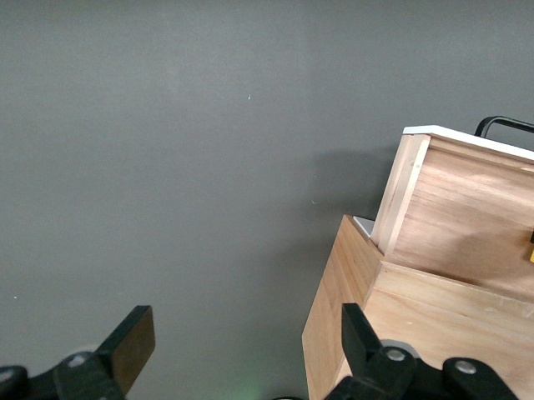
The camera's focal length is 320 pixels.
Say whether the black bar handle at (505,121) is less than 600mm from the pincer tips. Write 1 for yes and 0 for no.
1
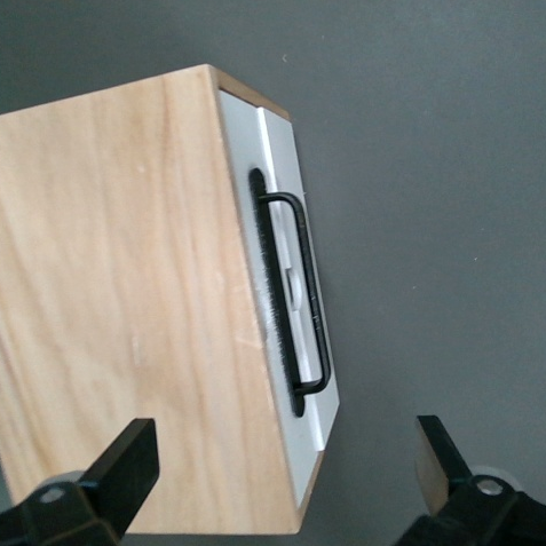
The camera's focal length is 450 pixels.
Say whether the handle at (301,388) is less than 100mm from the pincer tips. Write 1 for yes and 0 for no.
0
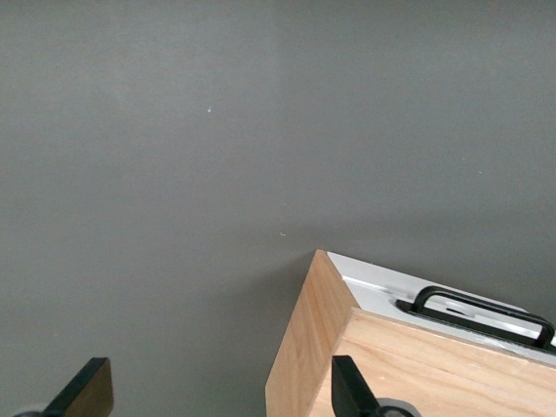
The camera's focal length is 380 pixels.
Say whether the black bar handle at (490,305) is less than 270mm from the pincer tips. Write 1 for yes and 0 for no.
0
